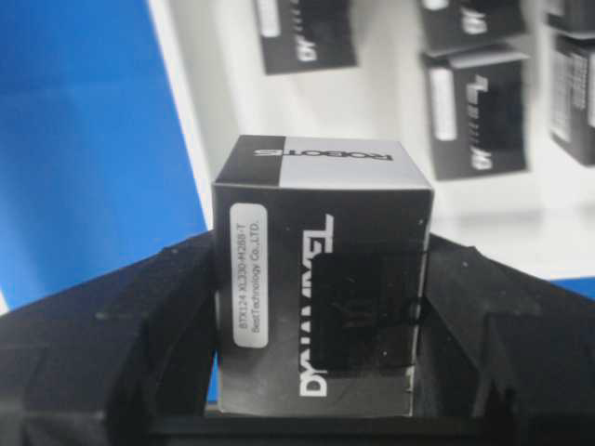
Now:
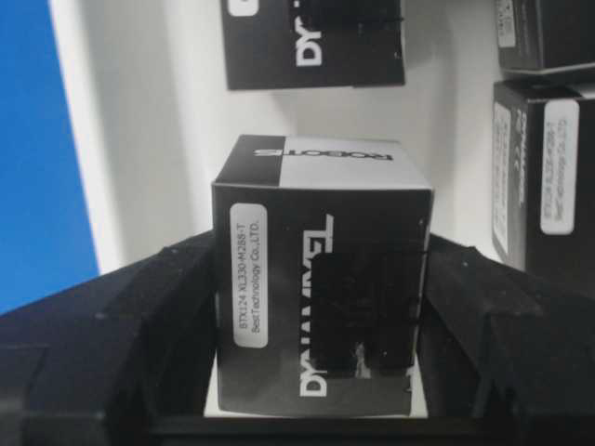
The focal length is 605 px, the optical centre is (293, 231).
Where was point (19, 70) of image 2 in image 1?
[129, 65]
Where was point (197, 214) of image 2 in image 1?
hidden
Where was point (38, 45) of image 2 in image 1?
[141, 49]
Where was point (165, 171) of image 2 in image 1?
[226, 123]
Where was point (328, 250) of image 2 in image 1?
moved
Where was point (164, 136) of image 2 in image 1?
[224, 101]
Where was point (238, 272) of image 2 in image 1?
moved
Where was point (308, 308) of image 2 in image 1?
moved
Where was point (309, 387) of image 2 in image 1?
moved
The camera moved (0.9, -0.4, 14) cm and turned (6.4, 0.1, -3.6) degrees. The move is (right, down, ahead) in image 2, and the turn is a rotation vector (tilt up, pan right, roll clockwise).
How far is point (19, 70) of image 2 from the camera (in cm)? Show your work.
Match in image 1: (129, 65)
Lens distortion: small
Without the rotation = (129, 65) rotated by (-6.4, -0.1, 3.6) degrees = (140, 126)
Disparity in x = 140 − 19 = 121 px
Pixels from centre = 140 − 293 = -153 px
Depth = (focal length × move right − pixels from centre × move ahead) / disparity = (605 × 0.9 − (-153) × 14) / 121 = (544.5 − (-2142)) / 121 = 2686.5 / 121 = 22.2 cm
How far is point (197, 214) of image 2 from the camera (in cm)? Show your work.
Match in image 1: hidden, so can't triangulate
Depth ≈ 23.2 cm
